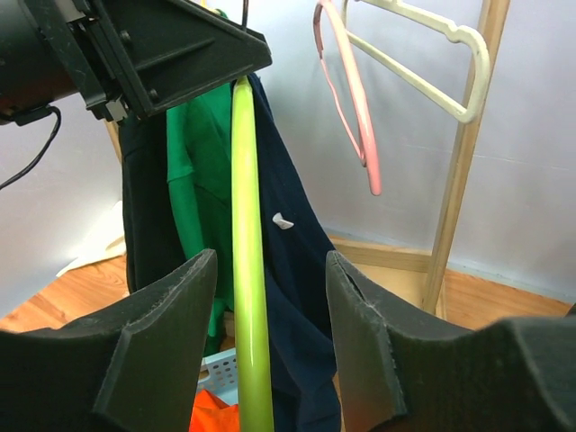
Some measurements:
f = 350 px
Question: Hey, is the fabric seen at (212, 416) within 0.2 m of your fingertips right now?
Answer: Nope

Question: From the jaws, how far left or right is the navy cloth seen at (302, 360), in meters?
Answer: right 0.022

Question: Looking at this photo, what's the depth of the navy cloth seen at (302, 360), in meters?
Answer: 0.304

